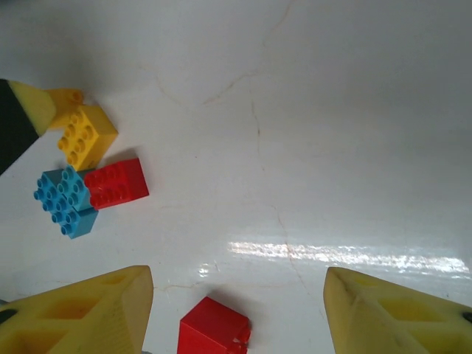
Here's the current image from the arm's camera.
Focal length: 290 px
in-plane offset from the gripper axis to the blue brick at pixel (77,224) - 14.5 centimeters to the left, 8.3 centimeters down
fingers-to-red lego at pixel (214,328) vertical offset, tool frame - 10.8 centimeters down
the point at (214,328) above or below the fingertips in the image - below
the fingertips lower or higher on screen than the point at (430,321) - higher
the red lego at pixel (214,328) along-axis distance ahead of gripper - 6.0 centimeters
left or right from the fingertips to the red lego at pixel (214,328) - left
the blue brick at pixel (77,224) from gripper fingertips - 22.0 centimeters
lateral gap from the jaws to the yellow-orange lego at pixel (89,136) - 11.6 centimeters to the left
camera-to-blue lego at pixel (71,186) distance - 25.4 centimeters
